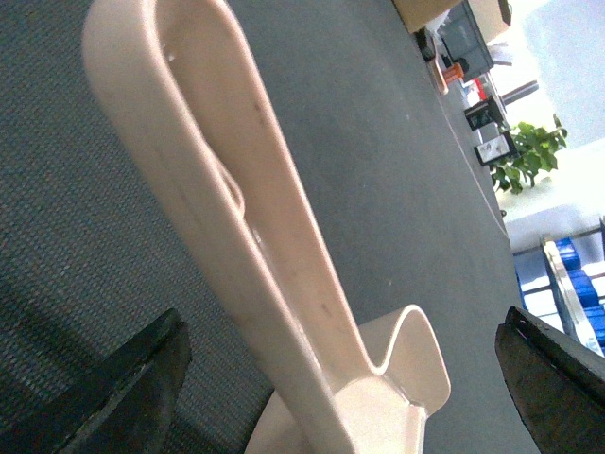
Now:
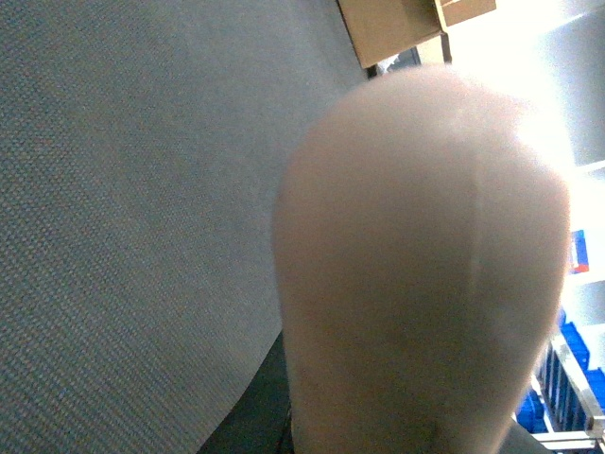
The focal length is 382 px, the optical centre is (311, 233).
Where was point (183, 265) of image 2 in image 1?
hidden
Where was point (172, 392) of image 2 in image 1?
[235, 327]
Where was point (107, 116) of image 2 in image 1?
hidden
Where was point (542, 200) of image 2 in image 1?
out of view
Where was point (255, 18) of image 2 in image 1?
out of view
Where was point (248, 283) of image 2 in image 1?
hidden
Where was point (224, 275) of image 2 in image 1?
hidden
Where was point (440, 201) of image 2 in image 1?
out of view
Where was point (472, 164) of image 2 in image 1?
out of view
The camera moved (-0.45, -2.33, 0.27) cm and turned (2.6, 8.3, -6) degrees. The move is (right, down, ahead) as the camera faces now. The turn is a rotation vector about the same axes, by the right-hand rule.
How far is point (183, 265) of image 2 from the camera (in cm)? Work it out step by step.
Same point in image 1: hidden, so can't triangulate
Depth ≈ 19.5 cm
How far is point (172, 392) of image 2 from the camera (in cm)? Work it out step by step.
Same point in image 1: (235, 327)
Lens distortion: small
With the camera's turn undone = (235, 327) rotated by (-2.6, -8.3, 6) degrees = (163, 338)
Parallax in y = 338 - 392 = -54 px
Pixels from centre = 338 - 233 = 105 px
Depth = (focal length * move down - pixels from centre * move ahead) / parallax = (382 * (-2.33) - 105 * 0.27) / (-54) = (-890.06 - 28.35) / (-54) = -918.41 / (-54) = 17.0 cm
